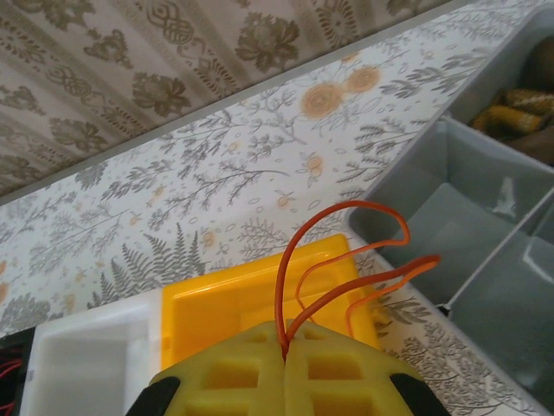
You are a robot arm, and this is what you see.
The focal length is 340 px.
direct distance the grey tray at <450, 225>–pixel <165, 344> = 0.19 meters.
the grey tray at <450, 225> z-depth = 0.23 meters.
front-most of pixel <165, 344>, pixel <358, 36> = Pixel <165, 344>.
